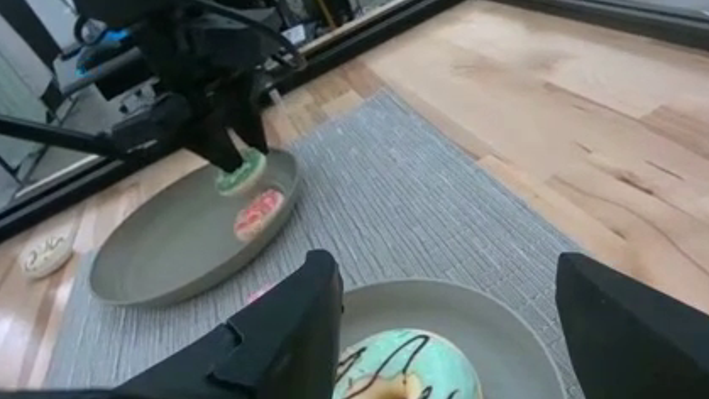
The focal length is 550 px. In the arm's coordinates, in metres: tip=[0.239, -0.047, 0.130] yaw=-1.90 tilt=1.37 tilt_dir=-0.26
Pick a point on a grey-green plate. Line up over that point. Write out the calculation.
Grey-green plate: at (171, 251)
Where the gripper would land: below the picture
Error right in the picture ≈ -0.272 m
Error up in the picture ≈ 0.283 m
Picture right, in the arm's axes = (cos(yaw), sin(yaw)) = (cos(-1.90), sin(-1.90)) = (-0.323, -0.946)
Picture up, in the arm's axes = (-sin(yaw), cos(yaw)) = (0.946, -0.323)
Move = error right × picture right + error up × picture up = -0.272 × (-0.323, -0.946) + 0.283 × (0.946, -0.323) = (0.356, 0.166) m
Goal = tip + move = (0.239, -0.047) + (0.356, 0.166) = (0.595, 0.119) m
Length of the move = √(0.356² + 0.166²) = 0.393 m
Lined up before the move (within 0.02 m)? 0.393 ≥ 0.02, so no
